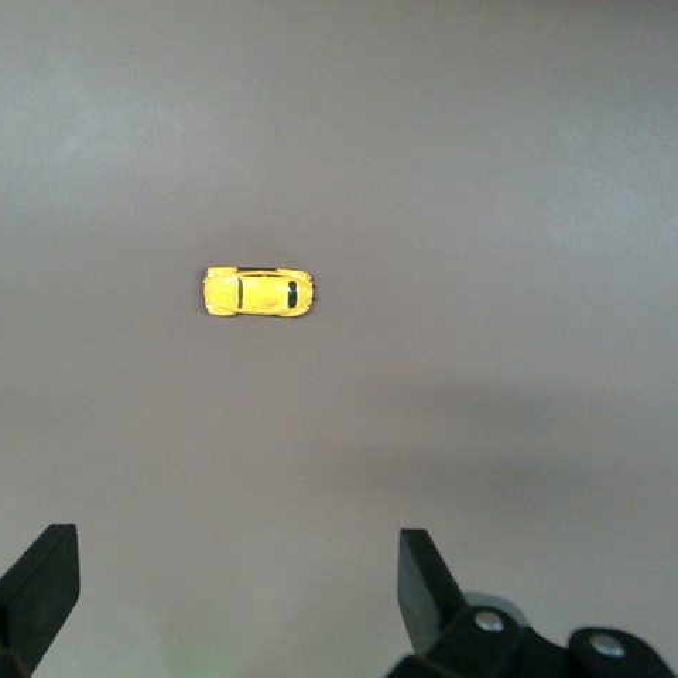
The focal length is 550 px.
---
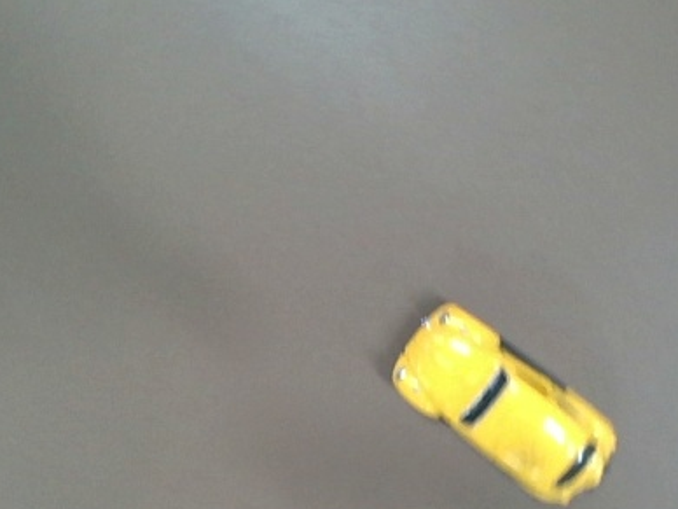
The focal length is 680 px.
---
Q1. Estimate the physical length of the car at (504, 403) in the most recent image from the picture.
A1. The length of the car at (504, 403) in the most recent image is about 103 mm.

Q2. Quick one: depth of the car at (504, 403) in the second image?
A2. The car at (504, 403) in the second image sits 281 mm from the camera.

